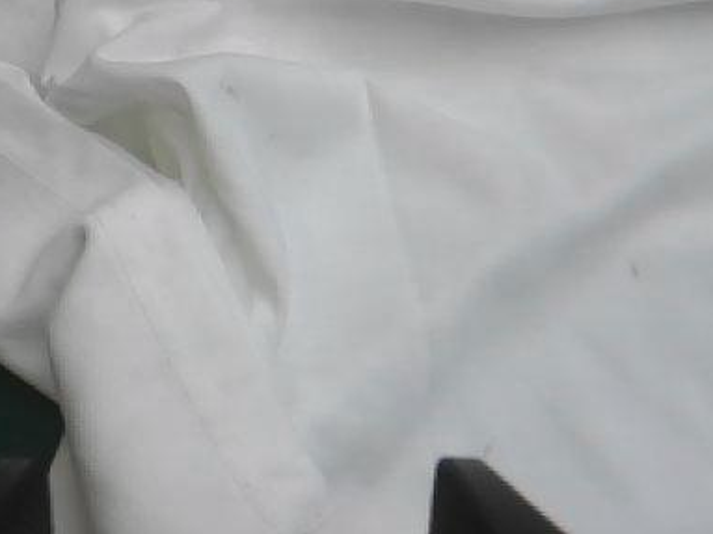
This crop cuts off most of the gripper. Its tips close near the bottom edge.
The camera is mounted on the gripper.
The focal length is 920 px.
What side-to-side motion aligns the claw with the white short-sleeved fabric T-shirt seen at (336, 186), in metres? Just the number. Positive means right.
0.031
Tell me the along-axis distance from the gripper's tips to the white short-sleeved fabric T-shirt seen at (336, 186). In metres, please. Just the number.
0.189
